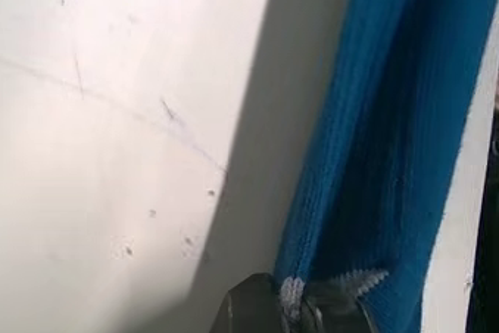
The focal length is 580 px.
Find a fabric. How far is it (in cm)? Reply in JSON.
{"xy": [364, 220], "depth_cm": 10.4}
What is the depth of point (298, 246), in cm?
10.1
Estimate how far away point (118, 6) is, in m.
0.092
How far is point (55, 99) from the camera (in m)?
0.083
